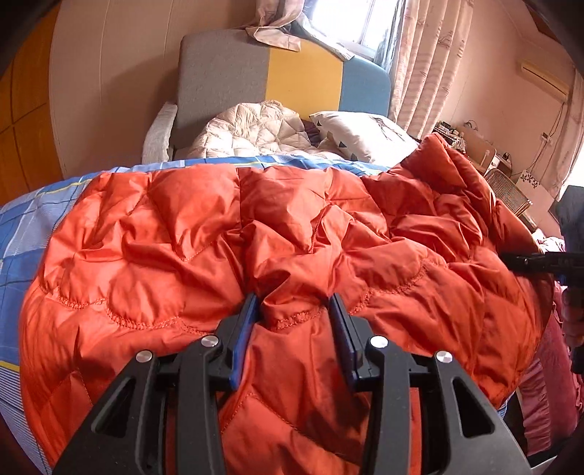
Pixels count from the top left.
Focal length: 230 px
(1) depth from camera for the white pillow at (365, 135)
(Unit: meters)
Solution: 0.702 m
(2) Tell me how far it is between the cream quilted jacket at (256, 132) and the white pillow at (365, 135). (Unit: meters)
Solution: 0.384 m
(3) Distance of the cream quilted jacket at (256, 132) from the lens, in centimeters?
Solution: 70.0 cm
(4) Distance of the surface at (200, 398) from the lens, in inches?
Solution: 1.9 in
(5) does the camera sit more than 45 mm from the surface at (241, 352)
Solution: yes
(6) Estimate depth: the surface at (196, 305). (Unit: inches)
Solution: 4.6 in
